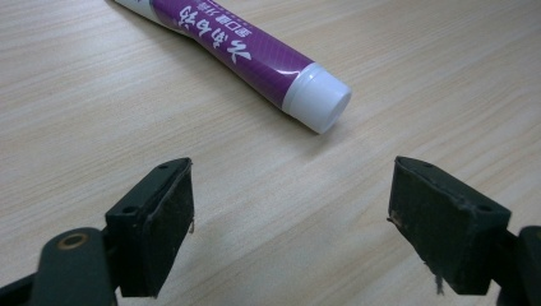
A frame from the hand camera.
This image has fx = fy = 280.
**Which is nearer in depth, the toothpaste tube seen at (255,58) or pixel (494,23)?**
the toothpaste tube seen at (255,58)

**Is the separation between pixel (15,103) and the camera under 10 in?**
yes

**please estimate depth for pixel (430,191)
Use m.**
about 0.075 m

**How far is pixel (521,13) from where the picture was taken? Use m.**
about 0.226 m

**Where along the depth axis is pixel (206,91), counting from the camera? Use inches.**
about 6.3 in

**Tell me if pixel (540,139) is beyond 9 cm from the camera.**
yes

